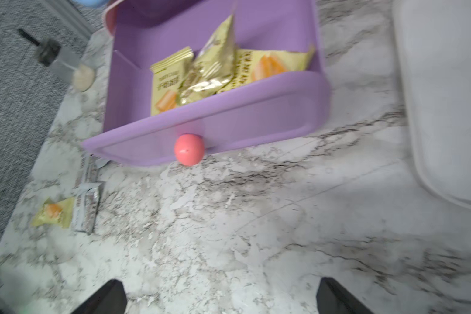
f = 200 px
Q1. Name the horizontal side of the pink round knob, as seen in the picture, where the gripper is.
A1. Right.

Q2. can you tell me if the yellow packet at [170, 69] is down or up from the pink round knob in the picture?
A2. Up.

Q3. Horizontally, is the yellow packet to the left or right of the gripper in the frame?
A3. Left.

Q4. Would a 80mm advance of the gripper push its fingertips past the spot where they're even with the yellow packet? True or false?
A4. False.

